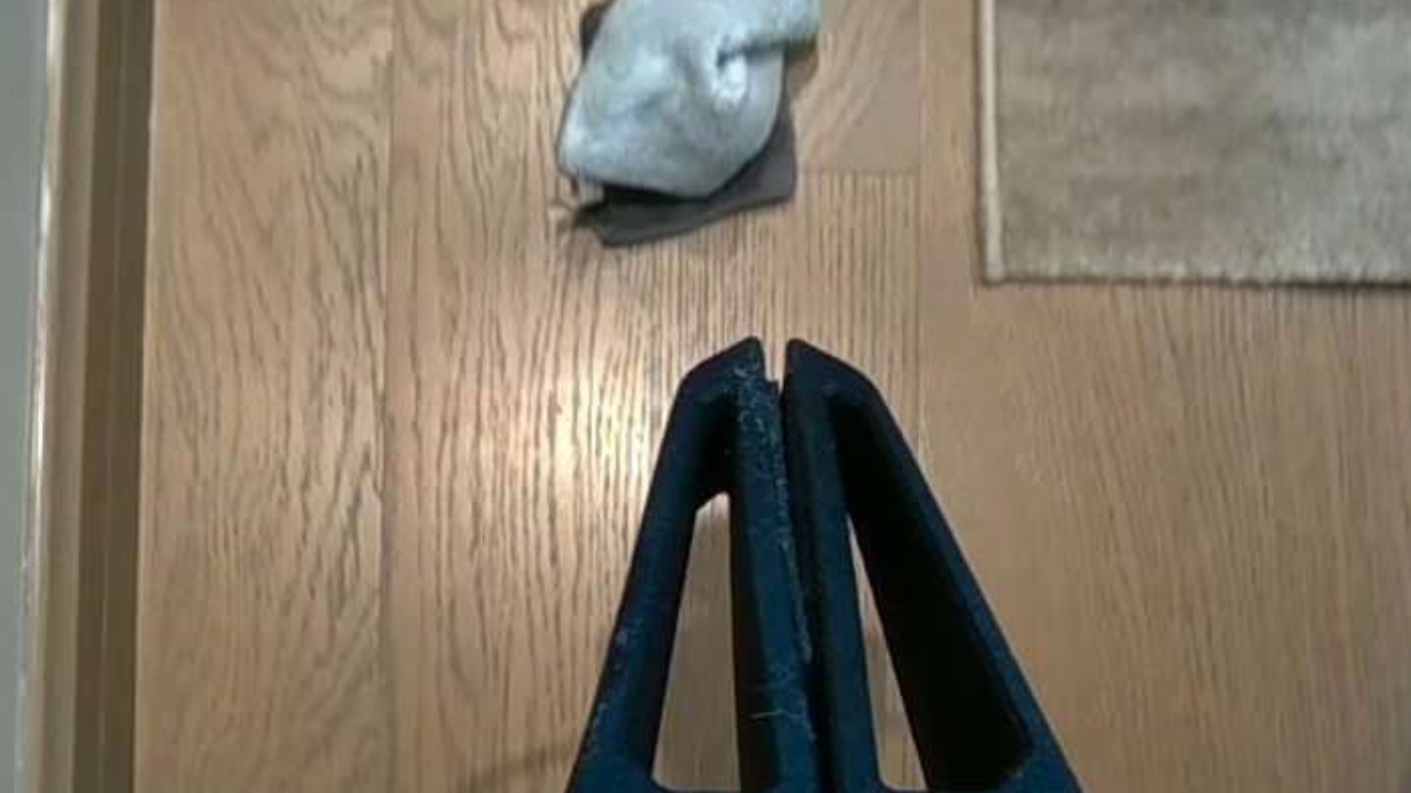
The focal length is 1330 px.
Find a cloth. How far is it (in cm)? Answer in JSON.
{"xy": [685, 83], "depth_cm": 52.9}
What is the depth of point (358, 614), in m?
0.623
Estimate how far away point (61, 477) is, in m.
0.559
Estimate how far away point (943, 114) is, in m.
0.625
